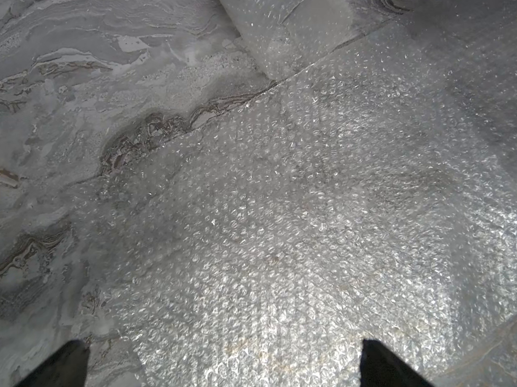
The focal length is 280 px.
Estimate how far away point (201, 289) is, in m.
0.27
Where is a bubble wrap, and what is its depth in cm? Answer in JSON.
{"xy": [323, 225], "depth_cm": 28.4}
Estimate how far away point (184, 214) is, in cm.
28.1
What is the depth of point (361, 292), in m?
0.27
